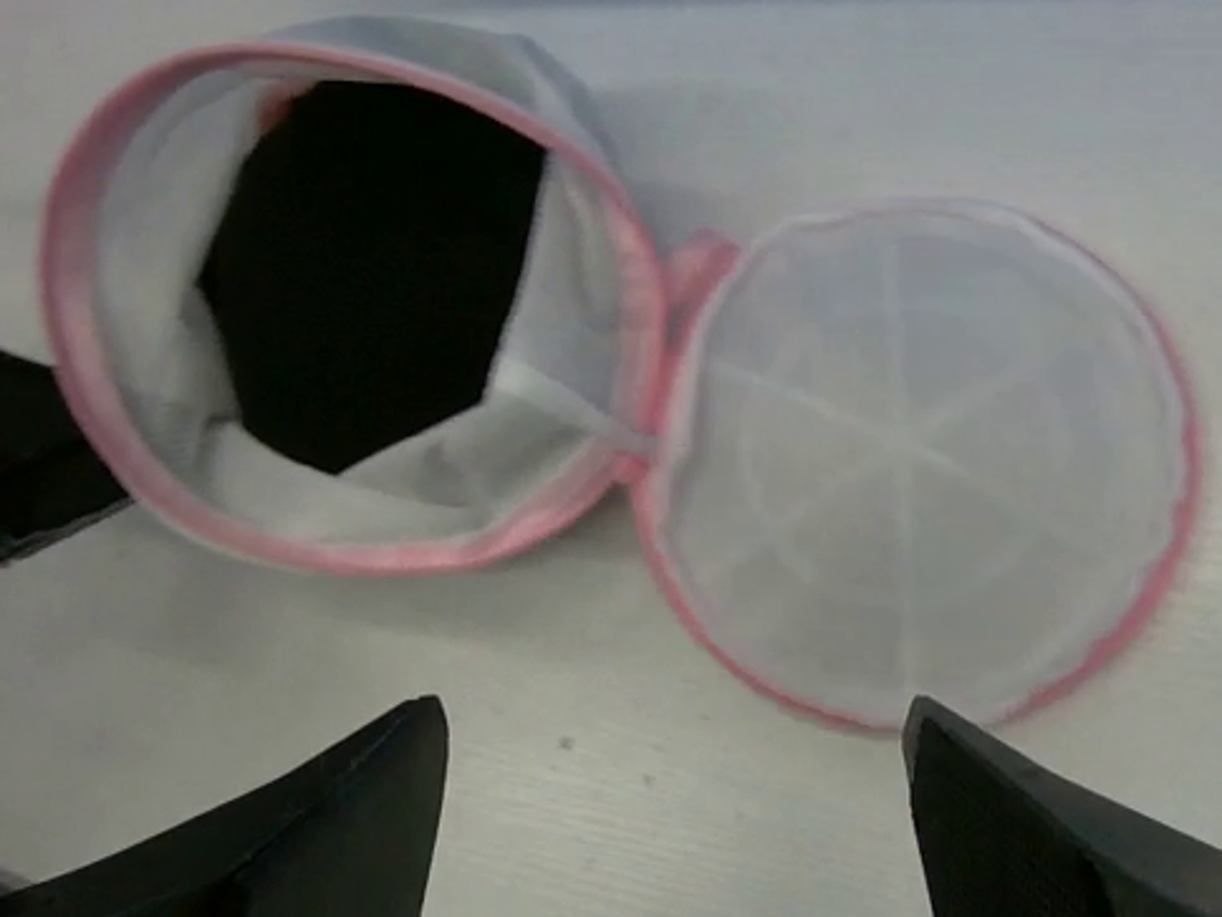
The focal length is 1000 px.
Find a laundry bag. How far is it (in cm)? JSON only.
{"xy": [895, 425], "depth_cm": 30.7}
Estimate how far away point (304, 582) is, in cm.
38.4
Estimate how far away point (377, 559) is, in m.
0.292
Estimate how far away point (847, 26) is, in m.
0.327
